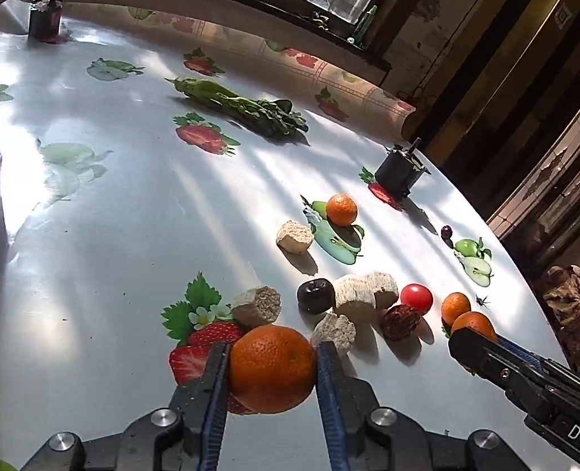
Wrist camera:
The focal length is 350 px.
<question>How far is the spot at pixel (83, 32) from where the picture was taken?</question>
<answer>44.1 cm</answer>
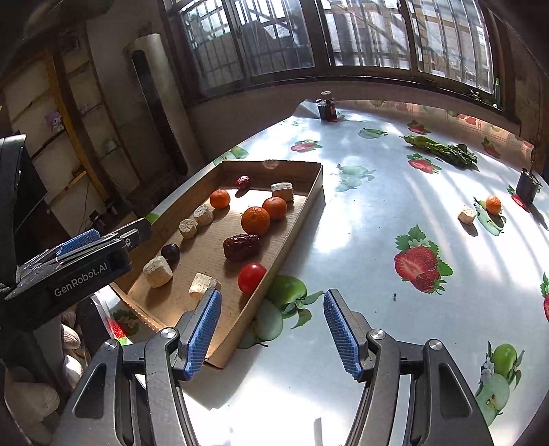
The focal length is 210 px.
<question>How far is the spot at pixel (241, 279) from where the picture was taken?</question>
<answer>19.7 cm</answer>
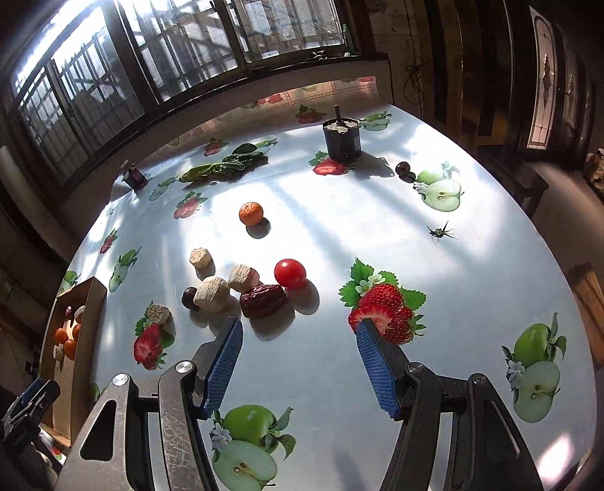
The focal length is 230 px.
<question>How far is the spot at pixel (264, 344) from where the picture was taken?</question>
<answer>20.0 cm</answer>
